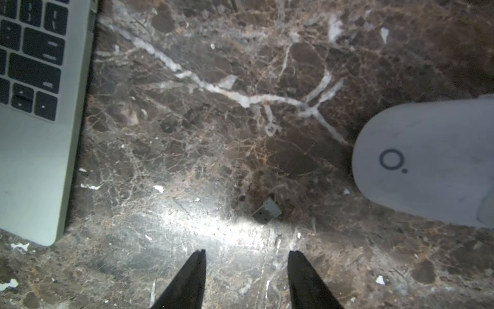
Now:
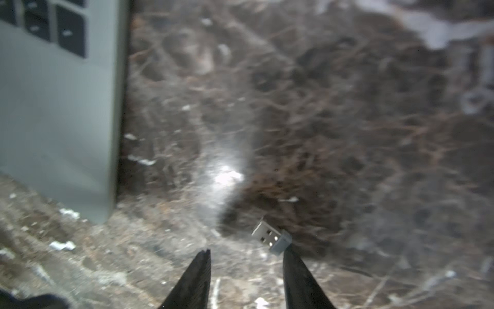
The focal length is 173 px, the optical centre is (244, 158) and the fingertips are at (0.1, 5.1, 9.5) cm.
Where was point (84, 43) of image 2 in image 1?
[54, 112]
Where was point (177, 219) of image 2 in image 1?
[118, 232]
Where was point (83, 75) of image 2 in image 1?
[49, 132]
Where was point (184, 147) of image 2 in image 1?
[121, 173]
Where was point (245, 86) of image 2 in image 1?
[158, 131]
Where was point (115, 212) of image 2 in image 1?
[65, 235]
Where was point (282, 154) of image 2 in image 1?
[185, 169]
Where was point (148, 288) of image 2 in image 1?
out of view
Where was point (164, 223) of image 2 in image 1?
[107, 238]
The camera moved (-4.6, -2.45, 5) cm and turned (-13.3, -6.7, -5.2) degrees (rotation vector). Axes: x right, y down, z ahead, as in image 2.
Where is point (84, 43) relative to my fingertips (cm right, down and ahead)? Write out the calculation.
Match in image 1: (54, 112)
Lens distortion: small, but non-square pixels can throw off triangulation
Estimated depth ≈ 7.7 cm
Right of the camera ≈ -7.2 cm
Down from the camera ≈ -4.8 cm
Offset = (right, down, depth) - fingertips = (-7.2, -4.8, 7.7) - (0.1, 5.1, 9.5) = (-7.3, -9.9, -1.8) cm
Between the fingers? no
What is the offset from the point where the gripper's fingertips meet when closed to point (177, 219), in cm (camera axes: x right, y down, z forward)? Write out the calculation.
Match in image 1: (118, 232)
Lens distortion: small
Corrected for the turn = (118, 232) rotated by (13.3, 6.7, 5.2) degrees = (149, 175)
Shift in y = 175 - 219 = -44 px
Pixels from centre = 175 - 158 = 17 px
Depth = (focal length × move down - pixels from centre × move ahead) / shift = (173 × (-2.45) - 17 × 5) / (-44) = (-423.85 - 85) / (-44) = -508.85 / (-44) = 11.6 cm
Right of the camera ≈ -4.5 cm
Down from the camera ≈ 3.8 cm
Offset = (right, down, depth) - fingertips = (-4.5, 3.8, 11.6) - (0.1, 5.1, 9.5) = (-4.6, -1.3, 2.1) cm
Between the fingers? no
